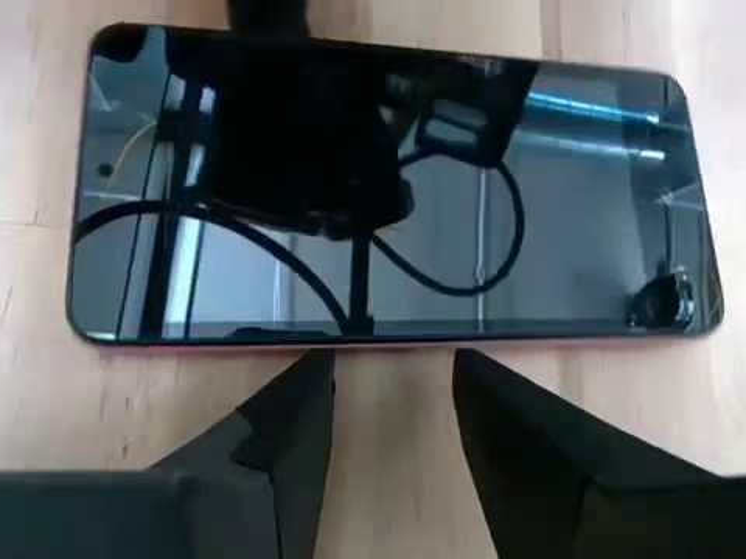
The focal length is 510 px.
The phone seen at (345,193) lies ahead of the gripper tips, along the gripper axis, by 13 mm.
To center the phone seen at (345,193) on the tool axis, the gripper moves 12 mm to the left and 37 mm up.
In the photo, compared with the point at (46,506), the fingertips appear higher.
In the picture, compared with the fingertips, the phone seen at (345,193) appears higher.
